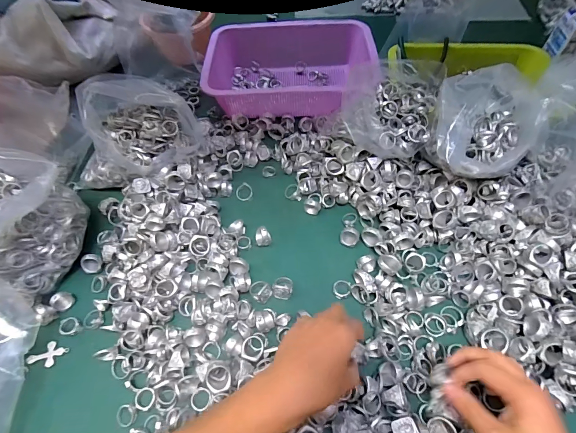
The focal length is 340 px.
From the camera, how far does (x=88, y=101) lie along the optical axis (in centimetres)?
44.1

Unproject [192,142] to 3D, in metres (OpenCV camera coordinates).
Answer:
(-0.145, -0.113, 0.523)

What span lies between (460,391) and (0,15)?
0.91 meters

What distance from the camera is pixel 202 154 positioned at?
0.53 metres

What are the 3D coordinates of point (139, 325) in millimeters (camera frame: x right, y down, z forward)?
(-172, 126, 401)

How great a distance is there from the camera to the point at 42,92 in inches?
25.83

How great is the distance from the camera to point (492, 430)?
263 millimetres

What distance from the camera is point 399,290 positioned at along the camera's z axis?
41.5 centimetres

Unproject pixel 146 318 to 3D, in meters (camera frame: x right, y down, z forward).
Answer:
(-0.169, 0.122, 0.411)

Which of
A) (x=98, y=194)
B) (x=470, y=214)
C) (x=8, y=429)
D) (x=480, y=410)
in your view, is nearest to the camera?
(x=480, y=410)

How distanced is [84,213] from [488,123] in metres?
0.53

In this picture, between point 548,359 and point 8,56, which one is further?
point 8,56

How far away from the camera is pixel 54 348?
40.5 centimetres

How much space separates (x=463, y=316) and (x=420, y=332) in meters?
0.06

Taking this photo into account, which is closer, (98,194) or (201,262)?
(201,262)

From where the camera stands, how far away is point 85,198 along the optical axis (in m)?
0.56

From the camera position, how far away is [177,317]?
424 mm

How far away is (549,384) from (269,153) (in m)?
0.45

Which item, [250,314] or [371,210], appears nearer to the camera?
[250,314]

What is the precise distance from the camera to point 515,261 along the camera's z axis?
1.336 ft

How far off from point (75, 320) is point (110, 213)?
15.7 cm

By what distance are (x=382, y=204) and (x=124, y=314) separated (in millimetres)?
355

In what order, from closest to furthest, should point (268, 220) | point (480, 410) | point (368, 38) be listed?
point (480, 410), point (268, 220), point (368, 38)
